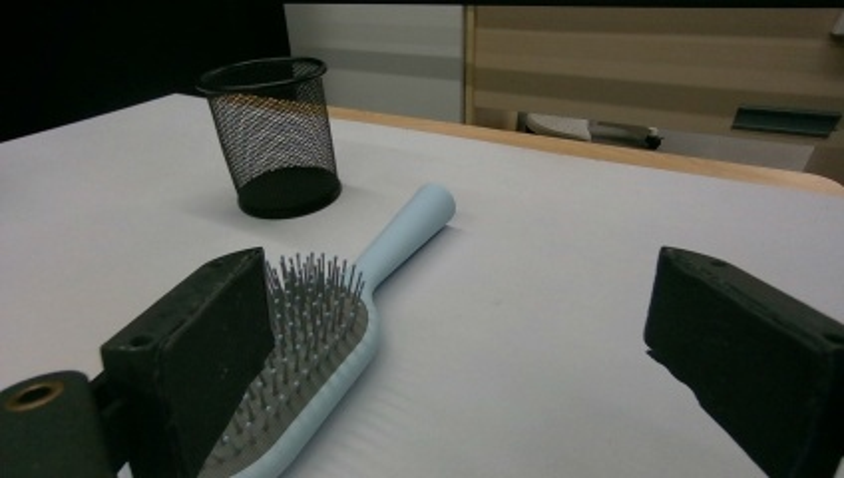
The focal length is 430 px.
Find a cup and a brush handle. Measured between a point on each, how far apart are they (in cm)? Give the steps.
Cup: at (265, 94), depth ≈ 27.6 cm
Brush handle: at (426, 214), depth ≈ 28.0 cm
Difference in the image plane ≈ 12.8 cm
Depth difference = 28.0 - 27.6 = 0.4 cm
Total distance = √(difference in the image plane² + depth difference²) = √(12.8² + 0.4²) = 12.8 cm
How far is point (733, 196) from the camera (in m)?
0.327
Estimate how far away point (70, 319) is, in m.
0.238
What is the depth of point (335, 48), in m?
1.649
